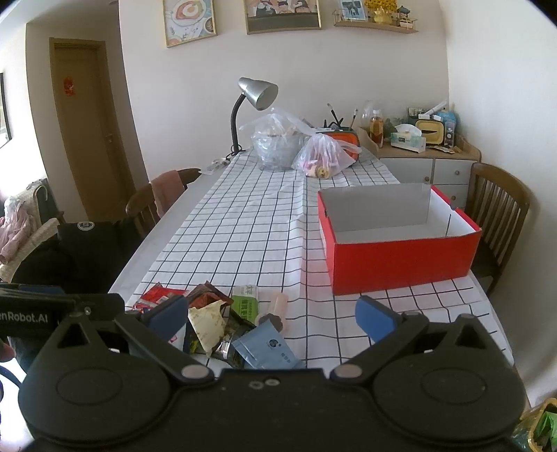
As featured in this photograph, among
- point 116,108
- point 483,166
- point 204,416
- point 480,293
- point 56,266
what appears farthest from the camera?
point 116,108

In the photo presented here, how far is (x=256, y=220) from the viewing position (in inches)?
26.83

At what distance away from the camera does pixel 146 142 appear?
4.376ft

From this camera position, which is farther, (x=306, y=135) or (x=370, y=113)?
(x=370, y=113)

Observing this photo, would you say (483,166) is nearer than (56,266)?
No

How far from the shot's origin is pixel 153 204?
1063 mm

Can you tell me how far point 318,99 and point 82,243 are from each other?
49.21 inches

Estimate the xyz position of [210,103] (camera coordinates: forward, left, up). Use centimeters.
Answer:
(121.6, 33.5, 70.8)

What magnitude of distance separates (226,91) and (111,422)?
4.635 feet

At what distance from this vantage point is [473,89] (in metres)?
0.837

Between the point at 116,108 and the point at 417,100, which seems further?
the point at 116,108

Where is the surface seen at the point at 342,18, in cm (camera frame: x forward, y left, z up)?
(89.4, -33.3, 105.9)

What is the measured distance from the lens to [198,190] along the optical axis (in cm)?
94.3

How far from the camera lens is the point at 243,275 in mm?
496

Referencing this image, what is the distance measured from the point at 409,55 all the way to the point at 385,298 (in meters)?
1.345

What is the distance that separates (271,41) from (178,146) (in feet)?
2.533

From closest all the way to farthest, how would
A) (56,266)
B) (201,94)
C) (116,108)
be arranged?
(56,266) < (201,94) < (116,108)

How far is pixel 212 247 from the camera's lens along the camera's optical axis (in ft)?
1.947

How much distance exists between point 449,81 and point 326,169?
41.71 inches

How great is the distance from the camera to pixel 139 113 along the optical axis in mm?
1238

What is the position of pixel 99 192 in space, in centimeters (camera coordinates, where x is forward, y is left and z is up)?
(212.5, 172.3, 44.2)

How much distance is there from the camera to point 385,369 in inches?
2.12
